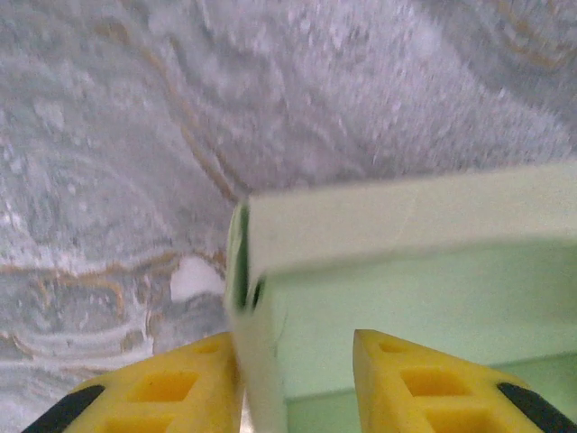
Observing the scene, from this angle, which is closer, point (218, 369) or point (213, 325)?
point (218, 369)

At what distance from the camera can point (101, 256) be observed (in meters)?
0.128

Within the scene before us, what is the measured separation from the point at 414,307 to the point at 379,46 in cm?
10.1

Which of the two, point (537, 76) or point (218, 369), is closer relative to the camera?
point (218, 369)

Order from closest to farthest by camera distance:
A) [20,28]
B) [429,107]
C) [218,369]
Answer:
1. [218,369]
2. [20,28]
3. [429,107]

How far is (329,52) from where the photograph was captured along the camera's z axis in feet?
0.427

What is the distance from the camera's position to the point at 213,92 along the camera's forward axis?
0.125 metres

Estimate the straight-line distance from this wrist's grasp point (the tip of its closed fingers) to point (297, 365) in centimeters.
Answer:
5.4

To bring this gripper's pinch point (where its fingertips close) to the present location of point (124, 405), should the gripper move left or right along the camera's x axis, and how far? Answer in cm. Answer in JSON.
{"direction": "left", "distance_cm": 2.9}

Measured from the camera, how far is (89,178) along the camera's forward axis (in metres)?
0.123

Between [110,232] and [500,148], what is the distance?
0.160 metres

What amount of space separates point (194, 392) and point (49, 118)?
4.21 inches

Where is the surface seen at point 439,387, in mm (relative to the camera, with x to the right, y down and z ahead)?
(29, 34, 70)

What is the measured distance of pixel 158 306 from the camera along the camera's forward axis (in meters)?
0.135

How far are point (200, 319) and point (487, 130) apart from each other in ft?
0.460

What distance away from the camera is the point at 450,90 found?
14.1cm

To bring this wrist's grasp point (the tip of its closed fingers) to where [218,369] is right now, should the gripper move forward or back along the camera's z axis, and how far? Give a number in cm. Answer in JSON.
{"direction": "back", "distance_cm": 2.3}

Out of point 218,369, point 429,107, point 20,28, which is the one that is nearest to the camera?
point 218,369

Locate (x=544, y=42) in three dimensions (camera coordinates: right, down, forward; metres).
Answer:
(0.104, -0.072, 0.144)

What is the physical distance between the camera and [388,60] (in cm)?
13.4

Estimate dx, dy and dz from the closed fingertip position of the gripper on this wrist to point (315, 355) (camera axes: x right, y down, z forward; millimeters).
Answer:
(8, 20, 48)

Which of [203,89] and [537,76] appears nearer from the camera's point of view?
[203,89]

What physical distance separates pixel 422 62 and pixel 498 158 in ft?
0.172

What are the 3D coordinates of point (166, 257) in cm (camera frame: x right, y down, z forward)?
(-4.7, 1.5, 13.2)

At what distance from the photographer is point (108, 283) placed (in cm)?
13.0

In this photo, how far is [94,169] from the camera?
0.403 ft

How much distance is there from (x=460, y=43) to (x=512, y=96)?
0.105 feet
